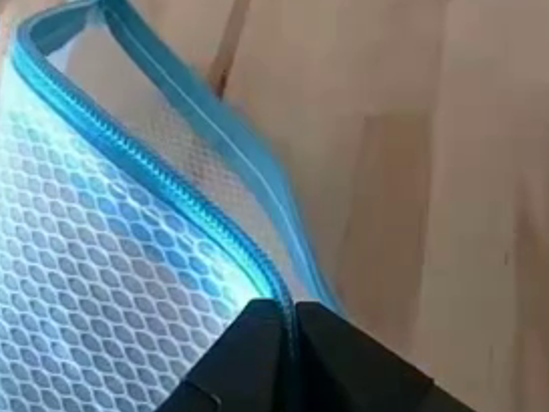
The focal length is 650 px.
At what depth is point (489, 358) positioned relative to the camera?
0.205m

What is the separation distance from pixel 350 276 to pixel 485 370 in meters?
0.053

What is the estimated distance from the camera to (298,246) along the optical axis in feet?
0.772

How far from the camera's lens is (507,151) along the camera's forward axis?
0.780 feet

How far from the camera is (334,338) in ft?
0.289

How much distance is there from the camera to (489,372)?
203 millimetres

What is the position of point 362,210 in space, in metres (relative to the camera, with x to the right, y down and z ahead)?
(0.032, 0.002, 0.242)

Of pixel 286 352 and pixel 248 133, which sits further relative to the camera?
pixel 248 133

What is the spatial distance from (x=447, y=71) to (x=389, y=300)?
99 mm

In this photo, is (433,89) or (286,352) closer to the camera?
(286,352)

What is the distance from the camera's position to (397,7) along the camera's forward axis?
286 millimetres

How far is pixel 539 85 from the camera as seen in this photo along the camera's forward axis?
248 mm

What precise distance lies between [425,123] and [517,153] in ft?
0.116

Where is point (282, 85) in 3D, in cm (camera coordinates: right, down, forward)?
(0.3, -5.2, 28.2)

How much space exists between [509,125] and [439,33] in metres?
0.055

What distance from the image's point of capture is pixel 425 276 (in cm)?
22.3

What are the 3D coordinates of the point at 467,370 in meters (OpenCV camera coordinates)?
(0.059, 0.051, 0.204)

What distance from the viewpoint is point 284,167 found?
260mm

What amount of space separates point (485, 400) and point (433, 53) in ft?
0.455

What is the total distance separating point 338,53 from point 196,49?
2.77 inches
